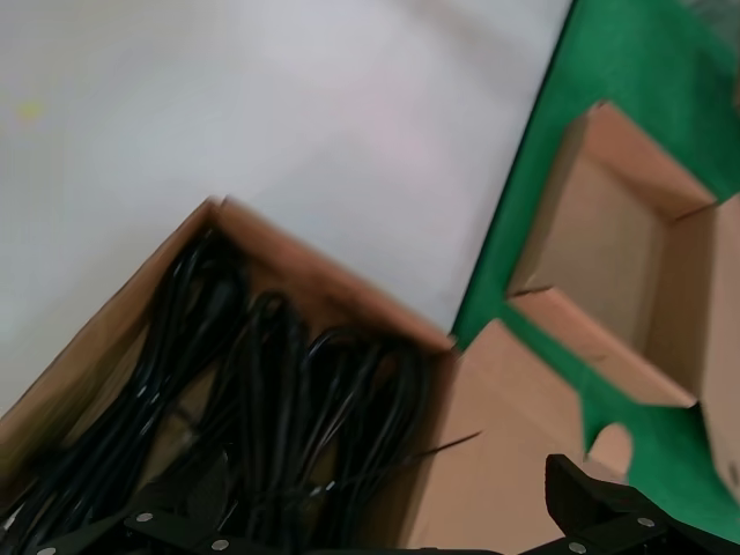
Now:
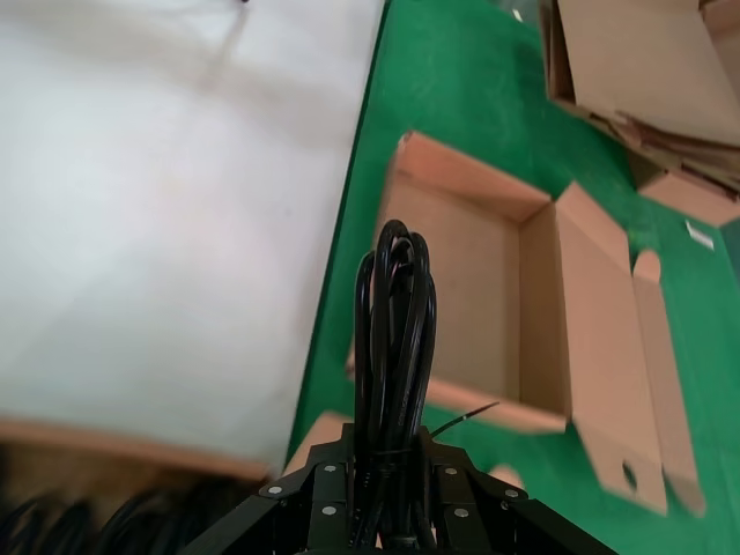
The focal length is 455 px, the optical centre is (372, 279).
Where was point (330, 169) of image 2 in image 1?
[513, 118]
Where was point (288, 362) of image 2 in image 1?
[454, 273]
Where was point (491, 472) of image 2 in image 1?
[607, 427]
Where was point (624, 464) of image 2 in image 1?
[731, 464]
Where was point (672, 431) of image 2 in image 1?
out of view
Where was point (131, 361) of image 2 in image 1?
[335, 228]
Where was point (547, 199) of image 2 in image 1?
[711, 201]
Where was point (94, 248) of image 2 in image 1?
[320, 124]
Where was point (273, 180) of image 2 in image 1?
[465, 113]
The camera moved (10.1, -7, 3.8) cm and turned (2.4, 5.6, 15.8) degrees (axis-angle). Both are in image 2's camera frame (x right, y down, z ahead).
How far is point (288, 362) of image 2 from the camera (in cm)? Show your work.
Same point in image 1: (454, 273)
Lens distortion: small
Without the rotation = (454, 273) rotated by (-2.4, -5.6, -15.8) degrees = (407, 276)
Shift in x = 407 − 288 = 119 px
Pixels from centre = 407 − 372 = 35 px
Depth = (focal length × move right − pixels from centre × move ahead) / shift = (455 × 10.1 − 35 × 3.8) / 119 = (4595.5 − 133) / 119 = 4462.5 / 119 = 37.5 cm
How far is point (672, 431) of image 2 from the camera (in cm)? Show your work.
Same point in image 1: out of view, so can't triangulate
Depth ≈ 48.5 cm
